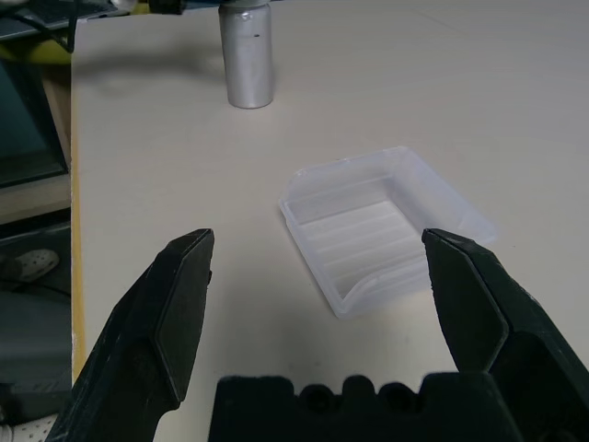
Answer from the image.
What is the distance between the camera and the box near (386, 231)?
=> 24.9 cm
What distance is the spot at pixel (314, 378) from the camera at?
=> 18.4 cm
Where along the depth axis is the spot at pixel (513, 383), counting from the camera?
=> 7.7 cm
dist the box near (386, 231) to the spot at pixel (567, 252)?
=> 11.7 cm
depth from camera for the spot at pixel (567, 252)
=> 23.5 cm
